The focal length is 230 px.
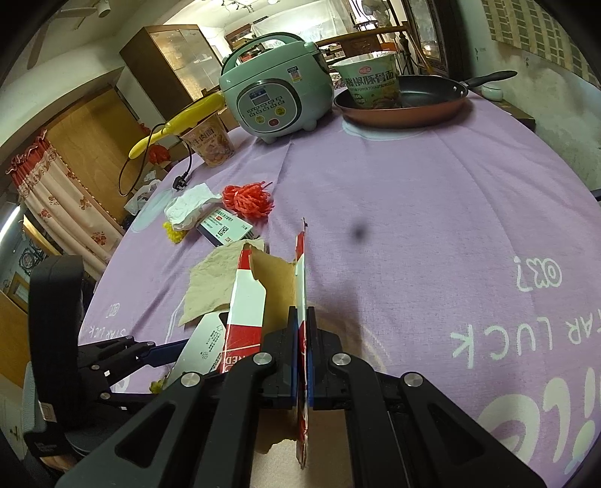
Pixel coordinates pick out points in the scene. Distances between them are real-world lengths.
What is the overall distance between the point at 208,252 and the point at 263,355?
22.9cm

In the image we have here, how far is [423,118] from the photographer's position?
25.4 cm

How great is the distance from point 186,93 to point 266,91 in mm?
2094

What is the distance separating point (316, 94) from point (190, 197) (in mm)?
280

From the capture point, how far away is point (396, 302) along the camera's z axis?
15.2 cm

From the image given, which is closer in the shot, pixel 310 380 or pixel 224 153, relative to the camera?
pixel 310 380

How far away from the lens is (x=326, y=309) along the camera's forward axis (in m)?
0.170

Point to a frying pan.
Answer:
[406,105]

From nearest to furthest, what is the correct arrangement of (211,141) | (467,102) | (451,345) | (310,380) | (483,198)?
1. (310,380)
2. (451,345)
3. (483,198)
4. (467,102)
5. (211,141)

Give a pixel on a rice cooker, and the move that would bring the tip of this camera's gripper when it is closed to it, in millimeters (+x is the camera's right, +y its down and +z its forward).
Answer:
(278,86), offset (-39, -313, 174)

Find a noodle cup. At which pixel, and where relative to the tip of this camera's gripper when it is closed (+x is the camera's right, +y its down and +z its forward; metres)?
[372,85], offset (0.106, -0.296, 0.139)

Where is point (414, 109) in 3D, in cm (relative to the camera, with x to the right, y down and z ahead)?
(15.4, -20.0, 24.0)

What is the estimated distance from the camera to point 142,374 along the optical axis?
0.652 feet

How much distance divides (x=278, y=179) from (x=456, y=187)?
23.2 cm

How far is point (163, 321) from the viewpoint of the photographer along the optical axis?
0.779 feet

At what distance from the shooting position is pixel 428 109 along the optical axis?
0.237 meters

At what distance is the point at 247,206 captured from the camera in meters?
0.245

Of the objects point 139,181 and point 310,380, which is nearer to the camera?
point 310,380

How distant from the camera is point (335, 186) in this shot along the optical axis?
0.848 ft

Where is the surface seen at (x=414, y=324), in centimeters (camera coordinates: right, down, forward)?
(7.6, 4.6, 13.7)
